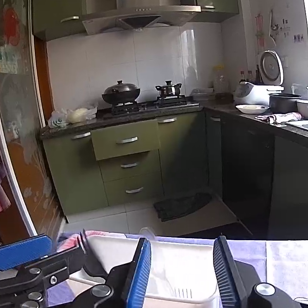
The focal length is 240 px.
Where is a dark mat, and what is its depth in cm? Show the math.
Location: (184, 206)
Edge pixels: (157, 212), (213, 198)
Size in the image = √((213 − 157)² + (212 − 198)²) = 58 px
Actual size ≈ 50.3 cm
Depth = focal length × actual size / size in the image = 240 × 50.3 / 58 = 208.1 cm
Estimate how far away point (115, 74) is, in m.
2.016
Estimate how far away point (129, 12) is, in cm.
145.6
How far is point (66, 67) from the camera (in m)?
1.857
